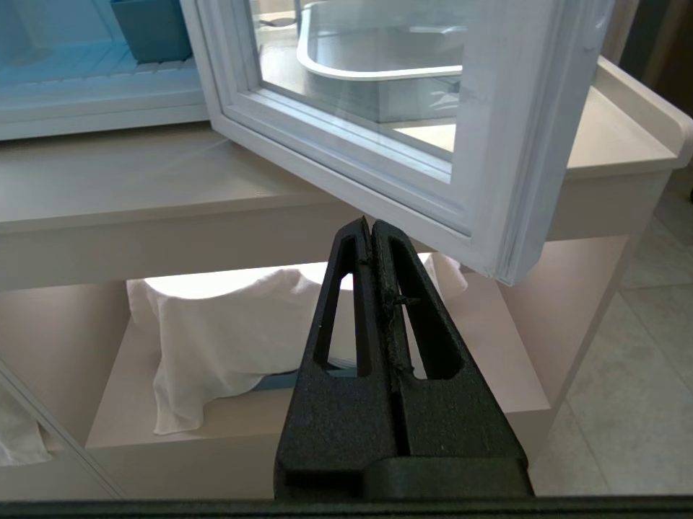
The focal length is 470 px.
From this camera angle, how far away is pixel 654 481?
1131mm

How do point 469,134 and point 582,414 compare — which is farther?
point 582,414

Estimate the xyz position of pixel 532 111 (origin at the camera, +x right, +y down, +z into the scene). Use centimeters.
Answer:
(9.9, -7.9, 25.3)

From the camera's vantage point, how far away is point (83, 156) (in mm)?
540

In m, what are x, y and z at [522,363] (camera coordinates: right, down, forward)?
(0.328, 0.195, 0.885)

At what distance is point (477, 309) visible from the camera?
0.982 metres

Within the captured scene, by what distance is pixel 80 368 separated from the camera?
809mm

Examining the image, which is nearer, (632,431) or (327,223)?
(327,223)

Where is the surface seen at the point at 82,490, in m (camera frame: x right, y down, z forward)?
(-0.514, 0.450, 0.888)

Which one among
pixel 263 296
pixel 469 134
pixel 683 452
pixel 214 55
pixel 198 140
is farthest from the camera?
pixel 683 452

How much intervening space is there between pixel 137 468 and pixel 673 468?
1219mm

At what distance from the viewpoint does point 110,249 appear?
19.47 inches

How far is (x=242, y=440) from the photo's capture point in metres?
0.812

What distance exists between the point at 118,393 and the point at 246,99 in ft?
2.201

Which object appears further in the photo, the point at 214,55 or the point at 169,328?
the point at 169,328

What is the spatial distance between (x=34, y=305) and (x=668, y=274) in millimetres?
1765

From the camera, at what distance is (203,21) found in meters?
0.441

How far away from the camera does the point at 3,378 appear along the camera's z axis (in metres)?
0.649

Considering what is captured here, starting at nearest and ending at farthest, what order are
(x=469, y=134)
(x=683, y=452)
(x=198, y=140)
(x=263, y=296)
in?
(x=469, y=134), (x=198, y=140), (x=263, y=296), (x=683, y=452)

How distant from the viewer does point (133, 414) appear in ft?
2.770

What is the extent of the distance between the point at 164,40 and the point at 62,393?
0.577 m

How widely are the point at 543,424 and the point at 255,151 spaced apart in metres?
0.715

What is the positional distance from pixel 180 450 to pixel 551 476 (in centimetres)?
86.9
